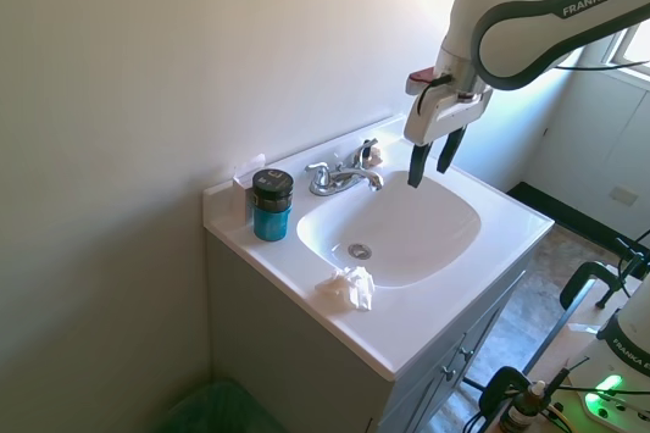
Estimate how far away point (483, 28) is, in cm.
57.5
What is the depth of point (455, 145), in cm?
83.8
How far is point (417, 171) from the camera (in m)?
0.799
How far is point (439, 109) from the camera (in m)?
0.704
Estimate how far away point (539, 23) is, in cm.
53.5
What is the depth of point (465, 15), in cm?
65.0
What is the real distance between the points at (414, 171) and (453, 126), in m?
0.094
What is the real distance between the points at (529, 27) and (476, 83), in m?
0.160
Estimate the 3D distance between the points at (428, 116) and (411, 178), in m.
0.142
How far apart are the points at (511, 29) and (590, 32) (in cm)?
8.2
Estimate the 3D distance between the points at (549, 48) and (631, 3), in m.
0.082
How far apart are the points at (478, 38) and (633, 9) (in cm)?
16.0
